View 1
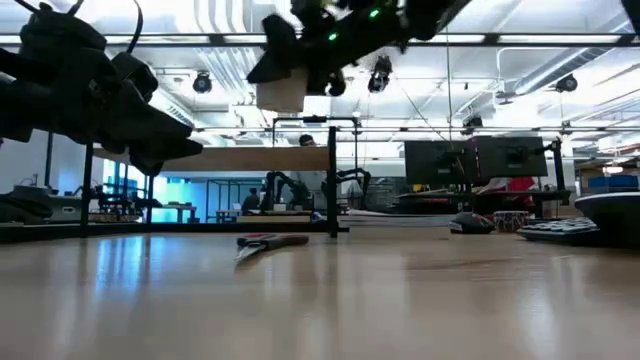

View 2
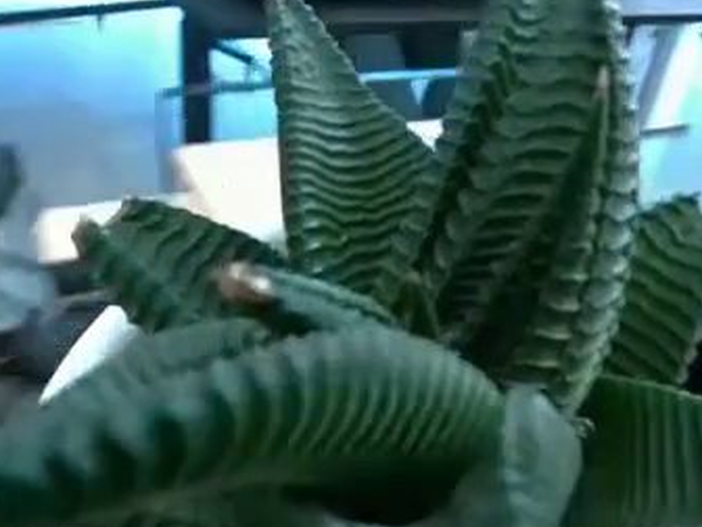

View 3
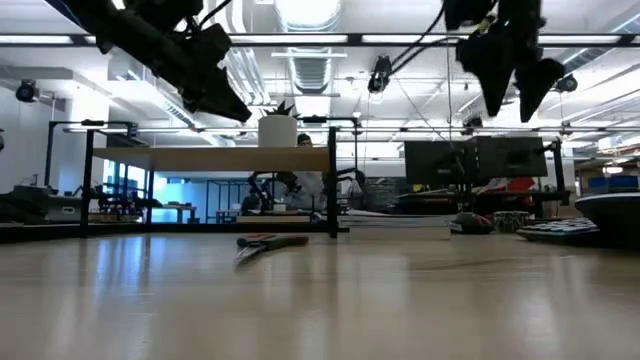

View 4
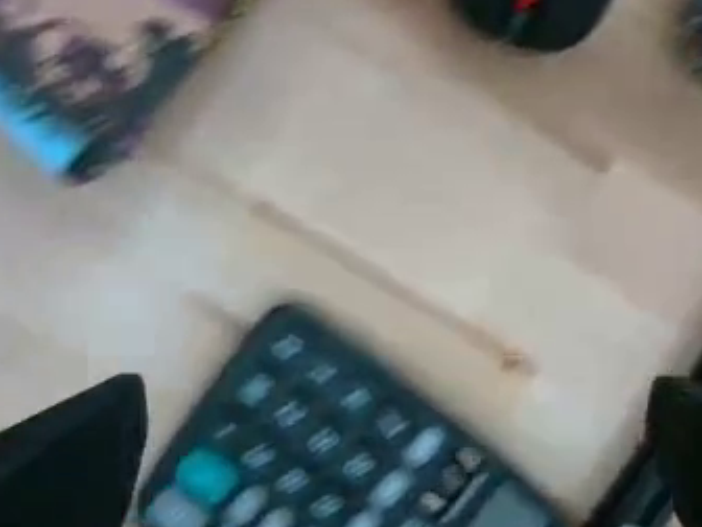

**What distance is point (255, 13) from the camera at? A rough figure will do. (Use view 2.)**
126 centimeters.

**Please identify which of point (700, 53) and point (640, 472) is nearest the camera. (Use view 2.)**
Point (640, 472).

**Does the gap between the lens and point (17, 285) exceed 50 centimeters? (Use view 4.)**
No.

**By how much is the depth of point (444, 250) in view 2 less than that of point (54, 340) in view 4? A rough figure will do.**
20 centimeters.

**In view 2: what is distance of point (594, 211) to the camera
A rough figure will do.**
8 centimeters.

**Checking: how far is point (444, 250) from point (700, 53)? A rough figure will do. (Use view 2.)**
489 centimeters.

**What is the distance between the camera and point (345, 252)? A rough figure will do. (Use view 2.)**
9 centimeters.

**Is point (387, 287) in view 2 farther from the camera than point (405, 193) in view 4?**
No.

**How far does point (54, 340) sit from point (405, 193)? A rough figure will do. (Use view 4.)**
16 centimeters.

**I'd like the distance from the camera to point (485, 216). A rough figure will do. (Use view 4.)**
29 centimeters.

